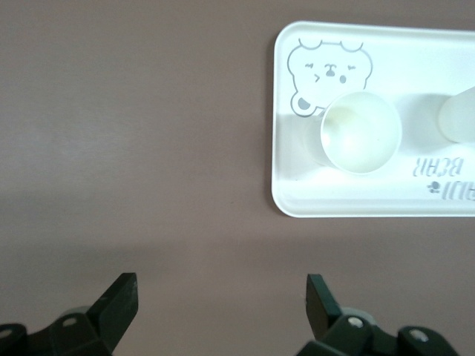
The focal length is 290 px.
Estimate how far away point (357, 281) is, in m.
0.353
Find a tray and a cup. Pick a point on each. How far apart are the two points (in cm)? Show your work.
Tray: pixel (416, 67), depth ≈ 34.6 cm
Cup: pixel (353, 137), depth ≈ 34.1 cm
Gap in the image plane ≈ 11.8 cm
Depth gap = 34.6 - 34.1 = 0.5 cm
Straight-line distance = √(gap in the image plane² + depth gap²) = √(11.8² + 0.5²) = 11.8 cm
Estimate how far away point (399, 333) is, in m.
0.101
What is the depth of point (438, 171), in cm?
35.5
